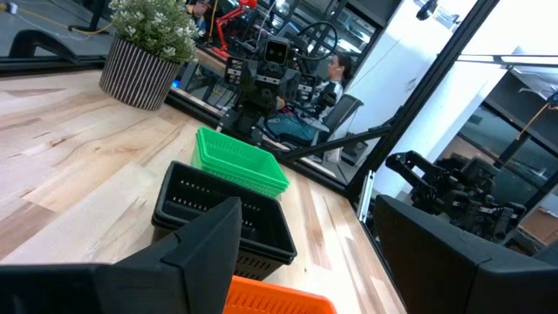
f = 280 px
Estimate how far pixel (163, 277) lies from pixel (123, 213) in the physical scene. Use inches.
12.4 in

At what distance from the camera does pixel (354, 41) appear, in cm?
425.9 cm

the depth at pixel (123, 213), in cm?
32.1 cm

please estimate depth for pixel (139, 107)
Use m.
0.600 m

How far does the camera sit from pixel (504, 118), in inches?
160.5 in

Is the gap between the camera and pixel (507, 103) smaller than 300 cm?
no

